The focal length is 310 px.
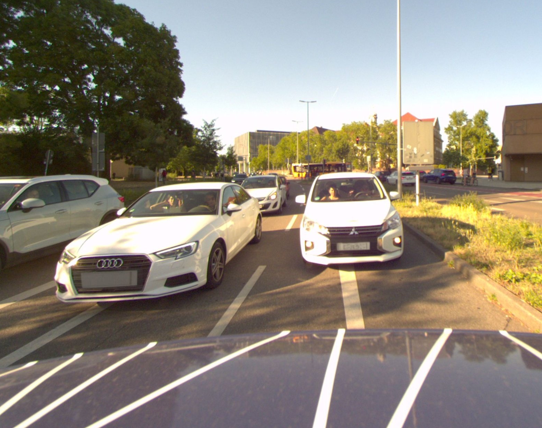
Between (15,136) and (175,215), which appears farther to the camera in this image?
(15,136)

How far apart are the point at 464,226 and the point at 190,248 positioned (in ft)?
22.4

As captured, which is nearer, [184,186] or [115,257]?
[115,257]

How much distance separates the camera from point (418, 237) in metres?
6.55

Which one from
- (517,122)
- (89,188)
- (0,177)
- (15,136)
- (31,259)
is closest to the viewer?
(31,259)

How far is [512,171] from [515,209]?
24064 mm

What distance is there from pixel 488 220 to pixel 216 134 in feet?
100

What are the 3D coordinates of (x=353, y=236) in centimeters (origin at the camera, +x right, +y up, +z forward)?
(122, -33, 448)

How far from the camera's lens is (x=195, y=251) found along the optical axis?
430cm

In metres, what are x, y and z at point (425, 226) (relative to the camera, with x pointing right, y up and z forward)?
(4.11, -0.38, 7.74)

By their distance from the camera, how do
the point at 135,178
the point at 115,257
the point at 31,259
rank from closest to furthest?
1. the point at 115,257
2. the point at 31,259
3. the point at 135,178

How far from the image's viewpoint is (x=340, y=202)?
23.6 ft

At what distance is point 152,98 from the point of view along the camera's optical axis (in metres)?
30.6

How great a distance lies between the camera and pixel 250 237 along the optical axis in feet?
21.5

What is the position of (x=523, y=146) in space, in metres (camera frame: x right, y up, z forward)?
(23.76, 6.13, 24.71)

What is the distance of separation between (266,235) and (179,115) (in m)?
28.3

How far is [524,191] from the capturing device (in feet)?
61.1

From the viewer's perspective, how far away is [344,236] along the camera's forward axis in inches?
178

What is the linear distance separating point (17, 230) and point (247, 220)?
3.42 meters

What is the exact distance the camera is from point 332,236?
15.0 feet

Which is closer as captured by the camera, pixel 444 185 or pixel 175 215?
pixel 175 215

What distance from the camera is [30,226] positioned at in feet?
20.3

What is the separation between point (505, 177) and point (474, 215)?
90.5 feet
